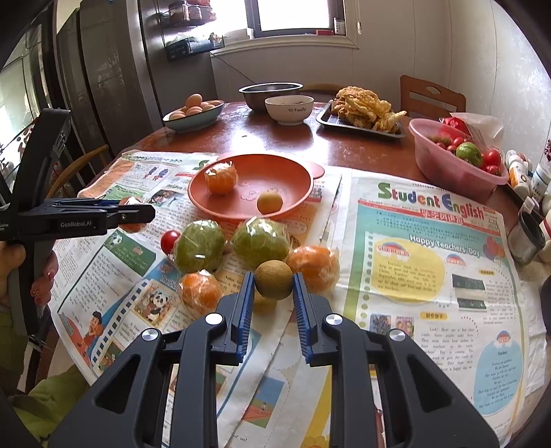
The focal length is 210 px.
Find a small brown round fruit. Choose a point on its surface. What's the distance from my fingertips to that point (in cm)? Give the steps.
Where the fingertips would meet: at (274, 285), depth: about 12.9 cm
Small brown round fruit: at (274, 279), depth: about 11.5 cm
Forward = object depth - fingertip depth = 11.5 - 12.9 = -1.4 cm
Right of the fingertips: about -0.1 cm
Down from the fingertips: about -0.8 cm
Total distance = sqrt(forward^2 + right^2 + down^2) = sqrt((-1.4)^2 + (-0.1)^2 + (-0.8)^2) = 1.6 cm
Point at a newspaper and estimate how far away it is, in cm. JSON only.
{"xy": [430, 276], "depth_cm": 16.3}
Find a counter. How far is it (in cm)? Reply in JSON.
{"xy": [276, 138], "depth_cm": 39.9}
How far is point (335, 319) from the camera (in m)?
0.077
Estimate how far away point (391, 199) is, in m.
0.239
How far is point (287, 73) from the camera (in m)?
1.033
